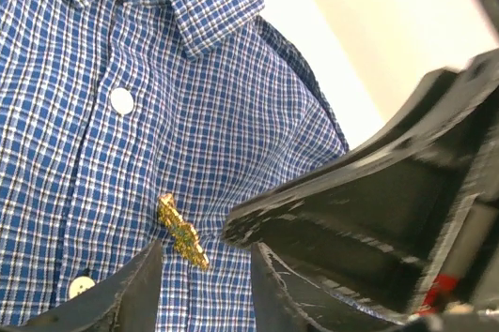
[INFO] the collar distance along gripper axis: 14.3 cm
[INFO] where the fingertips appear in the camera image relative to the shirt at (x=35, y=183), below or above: below
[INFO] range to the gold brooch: 18.4 cm
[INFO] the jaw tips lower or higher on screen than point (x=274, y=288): higher
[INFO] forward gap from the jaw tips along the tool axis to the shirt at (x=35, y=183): 2.4 cm
